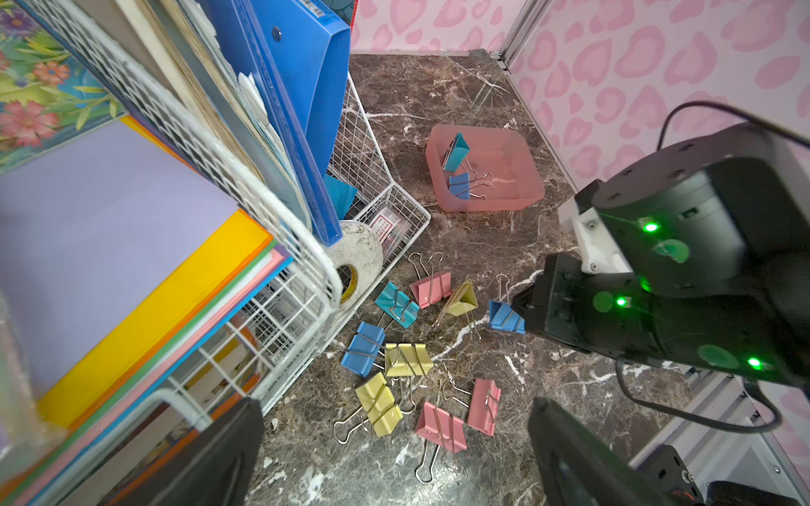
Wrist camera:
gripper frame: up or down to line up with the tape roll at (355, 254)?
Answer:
Go down.
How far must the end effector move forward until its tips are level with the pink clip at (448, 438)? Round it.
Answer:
Roughly 12cm ahead of the tips.
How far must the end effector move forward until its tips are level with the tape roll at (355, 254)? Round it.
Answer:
Roughly 20cm ahead of the tips.
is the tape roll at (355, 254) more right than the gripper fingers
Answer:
nope
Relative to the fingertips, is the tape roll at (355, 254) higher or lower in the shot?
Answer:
In the shot, the tape roll at (355, 254) appears higher than the fingertips.
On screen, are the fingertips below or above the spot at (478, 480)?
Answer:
The fingertips appear above the spot at (478, 480) in the photo.
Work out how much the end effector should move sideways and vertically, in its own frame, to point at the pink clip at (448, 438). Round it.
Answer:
Shift 6cm to the right and 21cm down.
